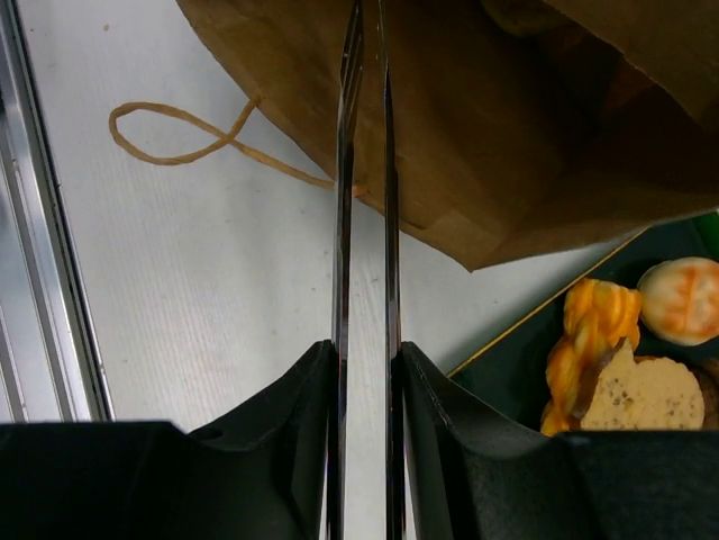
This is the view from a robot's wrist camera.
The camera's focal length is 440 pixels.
Left or right: which direction should I push the tray at pixel (506, 360) to widen its gap from the photo's centre line? -> right
Does the tray at pixel (506, 360) come before or after the image centre in a right-to-left scan? -> before
